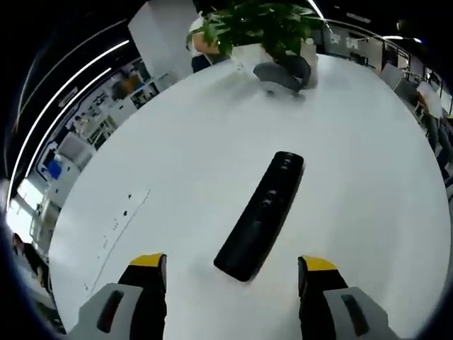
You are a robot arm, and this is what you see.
the long black remote control width estimate = 4.3 cm.
the long black remote control camera depth = 14.6 cm.
d(the round white table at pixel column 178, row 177, the long black remote control at pixel column 260, row 214) = 14.1 cm.
the round white table range from camera = 22.1 cm.
